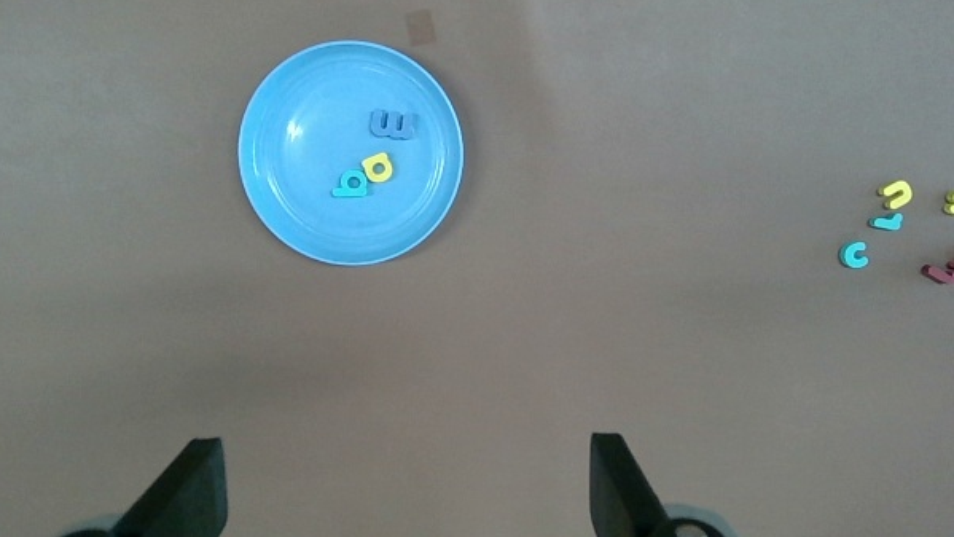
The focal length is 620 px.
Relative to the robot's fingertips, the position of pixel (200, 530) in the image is lower.
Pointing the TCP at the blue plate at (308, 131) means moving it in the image up.
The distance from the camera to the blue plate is 56.0cm.
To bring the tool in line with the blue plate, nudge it left.
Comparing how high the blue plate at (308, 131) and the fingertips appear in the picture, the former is higher.
